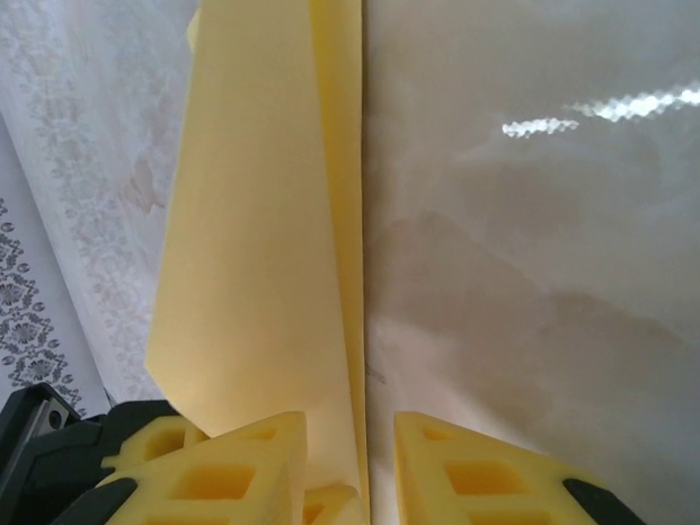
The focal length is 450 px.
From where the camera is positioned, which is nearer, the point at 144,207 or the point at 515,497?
the point at 515,497

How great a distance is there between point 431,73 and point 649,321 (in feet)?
0.183

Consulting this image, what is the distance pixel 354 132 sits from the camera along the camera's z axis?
3.65 inches

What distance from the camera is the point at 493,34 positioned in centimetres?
7.2

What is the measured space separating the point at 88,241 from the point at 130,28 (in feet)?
0.871

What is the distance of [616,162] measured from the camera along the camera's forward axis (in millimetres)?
64

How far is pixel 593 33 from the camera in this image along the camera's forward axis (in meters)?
0.061

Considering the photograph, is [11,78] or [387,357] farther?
[11,78]

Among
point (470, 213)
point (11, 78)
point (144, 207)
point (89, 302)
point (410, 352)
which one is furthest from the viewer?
point (89, 302)

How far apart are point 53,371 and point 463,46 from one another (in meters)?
0.744

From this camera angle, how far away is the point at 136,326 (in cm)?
34.4

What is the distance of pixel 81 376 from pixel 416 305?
27.92 inches

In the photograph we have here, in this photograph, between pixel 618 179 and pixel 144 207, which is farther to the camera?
pixel 144 207

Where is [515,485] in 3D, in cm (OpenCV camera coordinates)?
(2.5, 3.3, 6.6)

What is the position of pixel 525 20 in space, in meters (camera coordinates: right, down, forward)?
(0.027, -0.037, 0.067)

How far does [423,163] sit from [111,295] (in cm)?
37.9

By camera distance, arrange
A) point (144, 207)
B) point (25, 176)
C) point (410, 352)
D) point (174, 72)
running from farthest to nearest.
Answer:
point (25, 176) > point (144, 207) > point (174, 72) > point (410, 352)

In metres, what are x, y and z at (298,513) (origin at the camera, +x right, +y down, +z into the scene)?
(-0.010, 0.047, 0.082)

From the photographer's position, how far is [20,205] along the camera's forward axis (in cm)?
59.4

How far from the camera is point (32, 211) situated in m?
0.601

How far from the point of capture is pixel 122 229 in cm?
28.6

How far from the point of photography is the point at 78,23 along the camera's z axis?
0.223 metres
